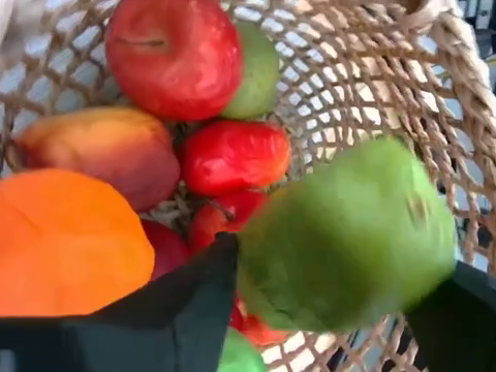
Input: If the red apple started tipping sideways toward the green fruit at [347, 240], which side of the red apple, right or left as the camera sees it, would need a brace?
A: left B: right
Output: B
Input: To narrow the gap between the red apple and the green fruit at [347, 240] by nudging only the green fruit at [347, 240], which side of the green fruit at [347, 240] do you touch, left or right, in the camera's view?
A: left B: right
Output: B
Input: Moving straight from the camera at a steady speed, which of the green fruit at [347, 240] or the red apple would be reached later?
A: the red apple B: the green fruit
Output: A
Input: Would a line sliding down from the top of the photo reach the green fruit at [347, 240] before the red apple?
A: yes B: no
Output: B
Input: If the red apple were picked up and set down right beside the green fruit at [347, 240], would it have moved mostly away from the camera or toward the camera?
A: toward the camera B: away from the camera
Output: A
